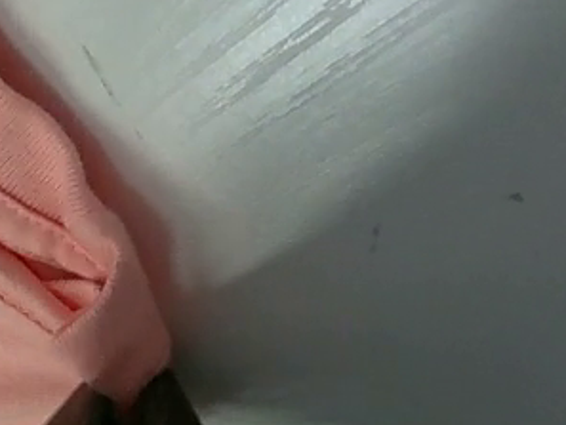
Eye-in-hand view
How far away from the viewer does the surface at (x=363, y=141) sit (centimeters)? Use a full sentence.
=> In this image, the depth of the surface at (x=363, y=141) is roughly 10.2 centimeters.
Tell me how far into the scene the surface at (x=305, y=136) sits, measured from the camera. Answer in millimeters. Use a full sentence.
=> From where the picture was taken, the surface at (x=305, y=136) is about 106 millimeters away.
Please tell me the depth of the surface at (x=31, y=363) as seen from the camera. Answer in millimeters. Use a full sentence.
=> Measured from the camera, the surface at (x=31, y=363) is 151 millimeters away.
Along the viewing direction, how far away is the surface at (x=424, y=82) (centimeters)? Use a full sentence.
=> The distance between the lens and the surface at (x=424, y=82) is 9.4 centimeters.
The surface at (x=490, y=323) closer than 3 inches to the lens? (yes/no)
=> no
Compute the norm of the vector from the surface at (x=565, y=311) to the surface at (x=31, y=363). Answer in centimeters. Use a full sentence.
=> The surface at (x=565, y=311) and the surface at (x=31, y=363) are 10.3 centimeters apart.
